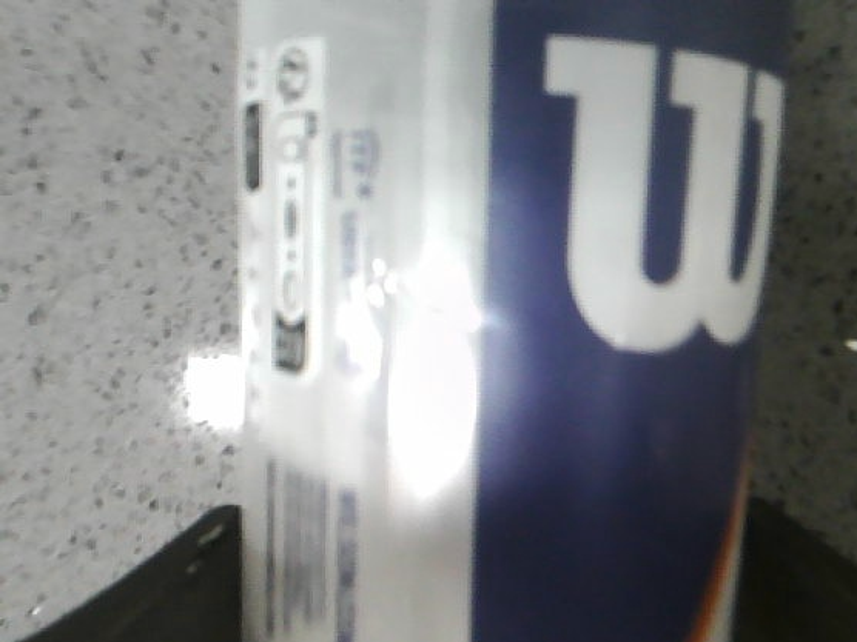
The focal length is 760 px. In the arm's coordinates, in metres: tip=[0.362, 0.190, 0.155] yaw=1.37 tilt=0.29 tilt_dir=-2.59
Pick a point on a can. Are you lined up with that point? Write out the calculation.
Can: at (509, 199)
Where the gripper would land: (507, 559)
Error right in the picture ~ 0.010 m
Error up in the picture ~ 0.052 m
Picture right, in the arm's axes = (cos(yaw), sin(yaw)) = (cos(1.37), sin(1.37)) = (0.199, 0.980)
Picture up, in the arm's axes = (-sin(yaw), cos(yaw)) = (-0.980, 0.199)
Move = error right * picture right + error up * picture up = 0.010 * (0.199, 0.980) + 0.052 * (-0.980, 0.199) = (-0.049, 0.020) m
Target = tip + move = (0.362, 0.190) + (-0.049, 0.020) = (0.313, 0.210) m
Distance to move = sqrt((-0.049)**2 + 0.020**2) = 0.053 m
Lined up (within 0.02 m)? 0.053 >= 0.02, so no
